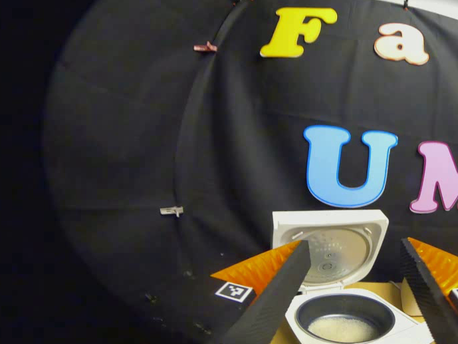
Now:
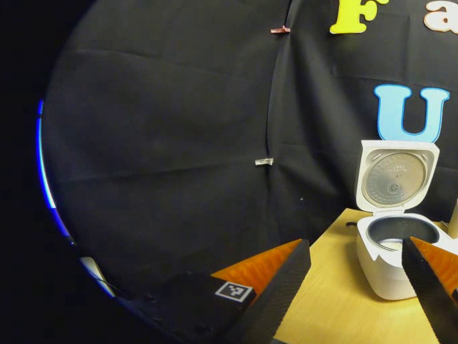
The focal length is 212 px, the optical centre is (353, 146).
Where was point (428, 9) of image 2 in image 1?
[381, 33]
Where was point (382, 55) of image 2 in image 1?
[318, 87]
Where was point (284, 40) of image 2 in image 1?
[207, 60]
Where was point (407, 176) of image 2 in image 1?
[345, 253]
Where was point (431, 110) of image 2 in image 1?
[374, 159]
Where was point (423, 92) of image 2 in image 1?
[365, 136]
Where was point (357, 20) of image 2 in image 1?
[295, 41]
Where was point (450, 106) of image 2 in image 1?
[398, 153]
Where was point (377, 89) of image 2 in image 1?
[308, 131]
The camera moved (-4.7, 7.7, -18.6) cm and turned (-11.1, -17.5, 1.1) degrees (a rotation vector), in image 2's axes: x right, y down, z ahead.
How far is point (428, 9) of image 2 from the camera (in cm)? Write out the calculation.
Same point in image 1: (381, 33)
Lens distortion: too large to triangulate
Estimated depth: about 77.5 cm
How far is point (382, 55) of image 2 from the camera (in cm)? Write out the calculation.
Same point in image 1: (318, 87)
Lens distortion: too large to triangulate
Estimated depth: about 86.5 cm
